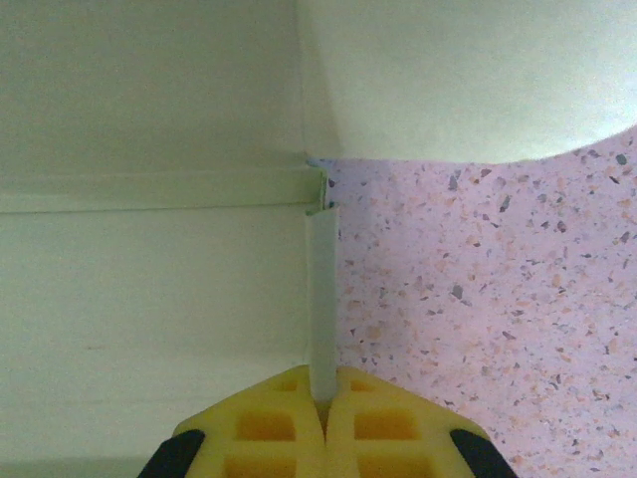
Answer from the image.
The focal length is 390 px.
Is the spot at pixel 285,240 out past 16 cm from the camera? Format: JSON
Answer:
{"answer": false}
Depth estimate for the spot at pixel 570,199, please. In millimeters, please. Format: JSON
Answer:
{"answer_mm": 111}
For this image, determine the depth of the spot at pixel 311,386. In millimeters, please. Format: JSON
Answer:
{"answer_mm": 77}
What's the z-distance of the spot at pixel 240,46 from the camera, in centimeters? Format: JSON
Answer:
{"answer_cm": 9.8}
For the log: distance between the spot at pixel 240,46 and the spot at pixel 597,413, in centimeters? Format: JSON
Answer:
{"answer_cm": 14.9}
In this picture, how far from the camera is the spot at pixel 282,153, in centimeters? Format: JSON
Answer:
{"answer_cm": 10.4}
